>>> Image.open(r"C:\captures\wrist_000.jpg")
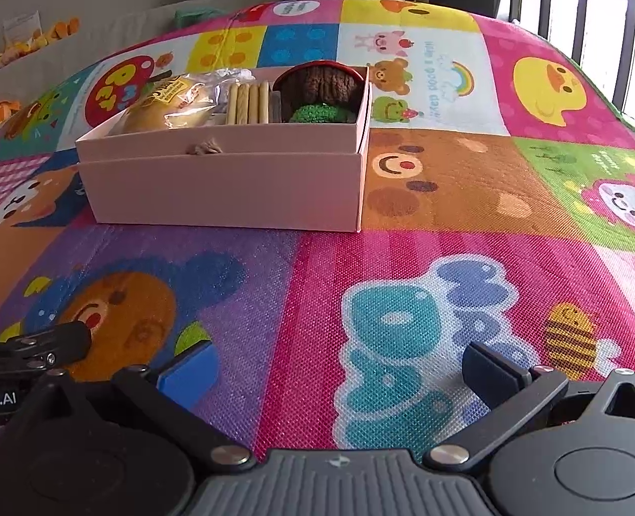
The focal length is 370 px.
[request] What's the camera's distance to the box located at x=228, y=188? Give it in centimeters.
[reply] 21.5 centimetres.
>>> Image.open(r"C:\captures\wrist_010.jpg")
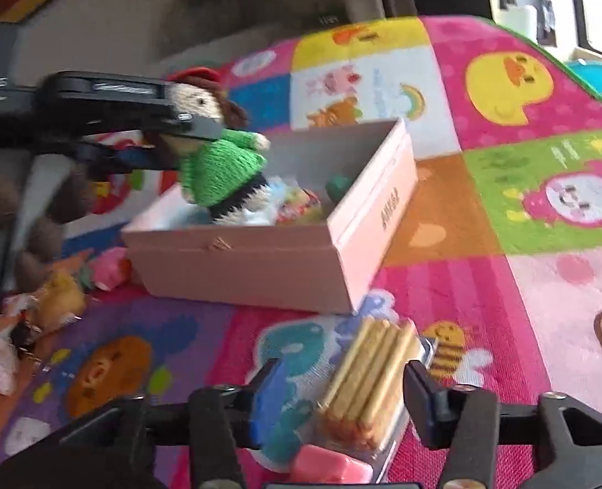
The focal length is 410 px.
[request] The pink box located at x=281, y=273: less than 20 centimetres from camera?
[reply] No.
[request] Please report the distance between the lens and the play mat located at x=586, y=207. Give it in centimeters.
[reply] 27.5 centimetres.
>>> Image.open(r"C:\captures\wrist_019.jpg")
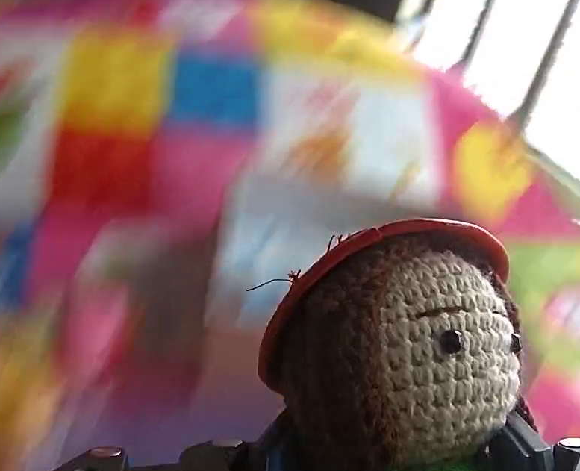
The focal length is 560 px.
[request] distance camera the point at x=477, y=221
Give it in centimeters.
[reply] 57.7 centimetres.
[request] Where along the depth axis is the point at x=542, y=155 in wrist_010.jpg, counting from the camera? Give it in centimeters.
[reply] 35.5 centimetres.
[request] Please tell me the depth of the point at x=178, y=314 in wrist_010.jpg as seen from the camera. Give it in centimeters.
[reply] 31.1 centimetres.
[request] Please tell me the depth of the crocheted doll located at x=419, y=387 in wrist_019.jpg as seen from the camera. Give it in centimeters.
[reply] 10.6 centimetres.
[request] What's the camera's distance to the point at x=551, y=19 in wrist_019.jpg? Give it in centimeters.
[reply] 252.8 centimetres.
